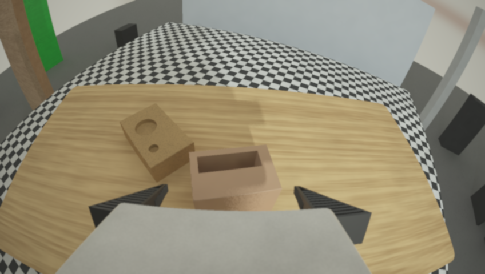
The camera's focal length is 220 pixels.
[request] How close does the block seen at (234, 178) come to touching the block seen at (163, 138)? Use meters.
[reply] About 0.021 metres
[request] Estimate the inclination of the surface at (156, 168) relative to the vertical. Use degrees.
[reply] About 1°
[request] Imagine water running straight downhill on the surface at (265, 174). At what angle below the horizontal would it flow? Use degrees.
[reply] About 0°
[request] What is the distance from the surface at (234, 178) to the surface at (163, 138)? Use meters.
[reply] About 0.099 metres
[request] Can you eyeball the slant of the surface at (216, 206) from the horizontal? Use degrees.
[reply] About 90°
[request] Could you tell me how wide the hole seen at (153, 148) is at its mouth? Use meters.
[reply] About 0.012 metres
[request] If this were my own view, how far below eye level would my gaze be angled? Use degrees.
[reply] About 47°
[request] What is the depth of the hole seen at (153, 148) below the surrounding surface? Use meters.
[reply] About 0.005 metres
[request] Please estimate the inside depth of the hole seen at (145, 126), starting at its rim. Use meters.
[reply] About 0.006 metres
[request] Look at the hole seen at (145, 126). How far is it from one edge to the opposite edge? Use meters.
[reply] About 0.028 metres
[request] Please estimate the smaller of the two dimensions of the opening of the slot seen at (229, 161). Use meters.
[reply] About 0.018 metres
